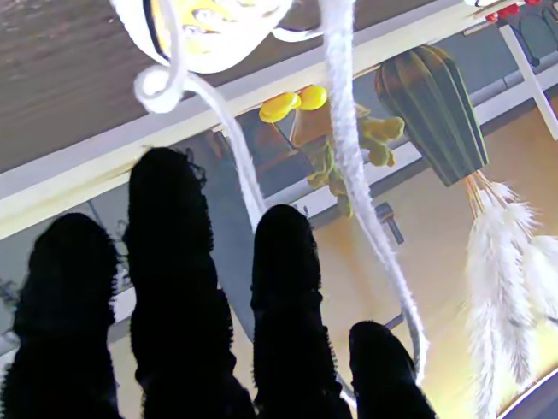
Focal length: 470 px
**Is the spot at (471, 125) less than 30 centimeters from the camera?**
No

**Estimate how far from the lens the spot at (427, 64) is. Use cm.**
58.8 centimeters

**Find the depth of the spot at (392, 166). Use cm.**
56.6 centimeters

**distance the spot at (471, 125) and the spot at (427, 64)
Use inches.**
3.7 inches

